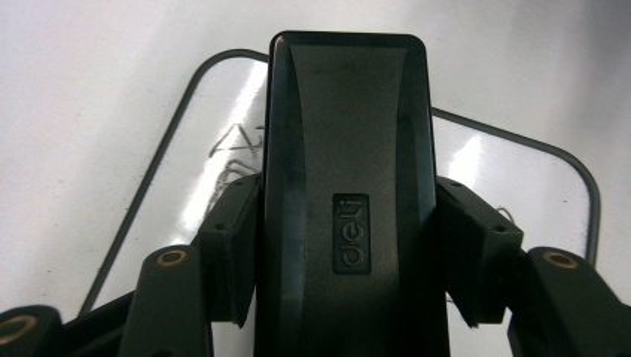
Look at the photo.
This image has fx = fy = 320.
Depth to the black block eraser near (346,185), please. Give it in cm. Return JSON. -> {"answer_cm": 8.0}
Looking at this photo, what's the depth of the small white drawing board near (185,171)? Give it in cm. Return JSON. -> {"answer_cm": 12.1}
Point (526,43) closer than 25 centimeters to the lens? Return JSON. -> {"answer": true}
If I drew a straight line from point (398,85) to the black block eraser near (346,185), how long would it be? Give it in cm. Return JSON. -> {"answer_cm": 3.1}
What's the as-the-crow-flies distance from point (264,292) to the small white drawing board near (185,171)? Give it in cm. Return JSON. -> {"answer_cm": 6.6}
